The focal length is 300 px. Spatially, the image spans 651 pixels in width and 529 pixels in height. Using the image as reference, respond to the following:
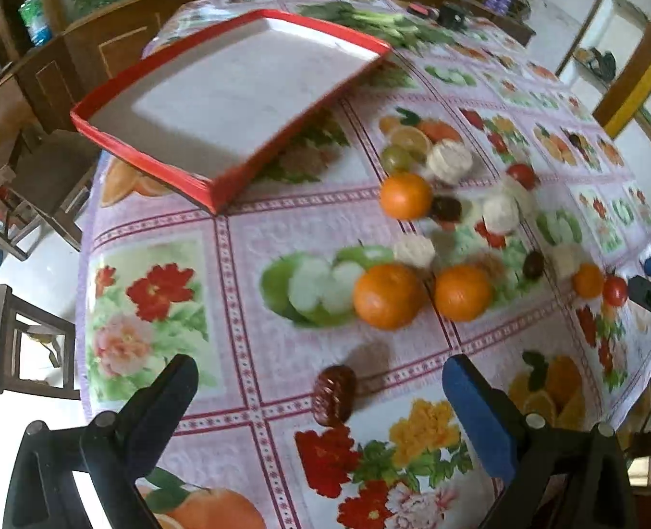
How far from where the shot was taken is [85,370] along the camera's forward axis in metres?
0.125

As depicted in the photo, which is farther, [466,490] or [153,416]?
[466,490]

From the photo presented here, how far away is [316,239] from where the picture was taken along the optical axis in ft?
0.598

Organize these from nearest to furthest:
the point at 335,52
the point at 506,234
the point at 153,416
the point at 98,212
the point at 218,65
the point at 153,416, the point at 98,212, the point at 506,234, the point at 218,65, the point at 335,52

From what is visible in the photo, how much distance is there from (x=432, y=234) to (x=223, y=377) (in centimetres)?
16.1

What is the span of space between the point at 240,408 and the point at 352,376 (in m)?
0.059

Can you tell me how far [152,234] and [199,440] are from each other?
0.409 feet

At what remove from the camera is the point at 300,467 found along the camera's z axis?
12.3 centimetres

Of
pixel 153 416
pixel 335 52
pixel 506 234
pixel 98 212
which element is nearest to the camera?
pixel 153 416

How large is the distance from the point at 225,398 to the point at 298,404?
0.038 m

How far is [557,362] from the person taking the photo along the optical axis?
16.1 centimetres

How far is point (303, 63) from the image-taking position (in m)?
0.267

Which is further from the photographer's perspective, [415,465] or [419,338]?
[419,338]

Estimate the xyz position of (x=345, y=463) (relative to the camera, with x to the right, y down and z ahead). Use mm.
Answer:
(11, 102, 126)

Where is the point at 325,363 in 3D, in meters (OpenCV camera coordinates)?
(0.000, 0.053, 0.150)

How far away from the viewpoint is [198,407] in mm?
127

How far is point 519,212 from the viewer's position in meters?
0.197

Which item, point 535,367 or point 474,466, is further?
point 535,367

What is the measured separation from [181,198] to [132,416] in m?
0.149

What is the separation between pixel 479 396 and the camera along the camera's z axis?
76 millimetres

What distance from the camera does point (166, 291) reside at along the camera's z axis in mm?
150

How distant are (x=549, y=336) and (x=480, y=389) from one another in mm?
153

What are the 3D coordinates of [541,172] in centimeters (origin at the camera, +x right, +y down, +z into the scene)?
(24.5, -10.5, 25.6)
